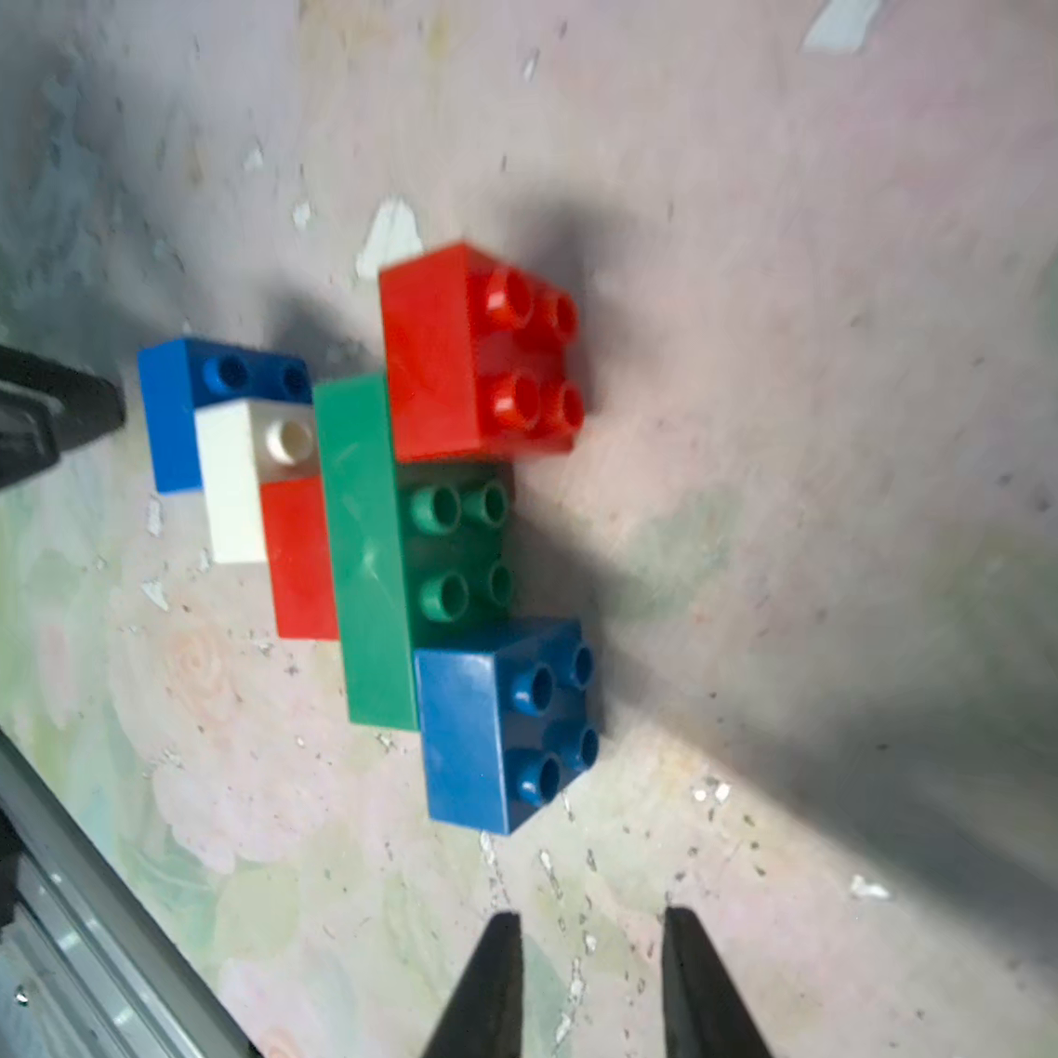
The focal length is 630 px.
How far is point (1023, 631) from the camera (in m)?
0.100
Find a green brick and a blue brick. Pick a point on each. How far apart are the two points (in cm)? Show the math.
Green brick: at (422, 583), depth ≈ 12.0 cm
Blue brick: at (509, 741), depth ≈ 11.3 cm
Offset across the image ≈ 3.1 cm
Depth offset = 12.0 − 11.3 = 0.7 cm
Distance = √(offset across the image² + depth offset²) = √(3.1² + 0.7²) = 3.2 cm
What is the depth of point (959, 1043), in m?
0.111
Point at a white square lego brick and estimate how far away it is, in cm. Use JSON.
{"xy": [255, 435], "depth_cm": 13.5}
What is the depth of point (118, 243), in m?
0.205
